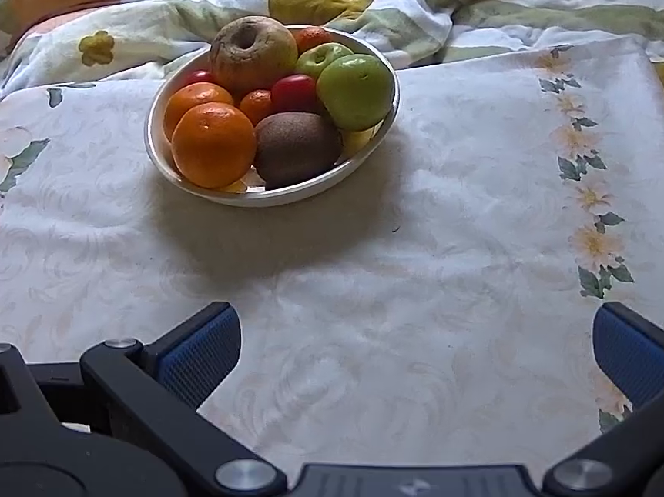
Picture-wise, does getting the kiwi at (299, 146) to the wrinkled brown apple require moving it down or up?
Up.
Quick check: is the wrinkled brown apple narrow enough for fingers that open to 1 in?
No.
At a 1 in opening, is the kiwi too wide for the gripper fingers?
Yes.
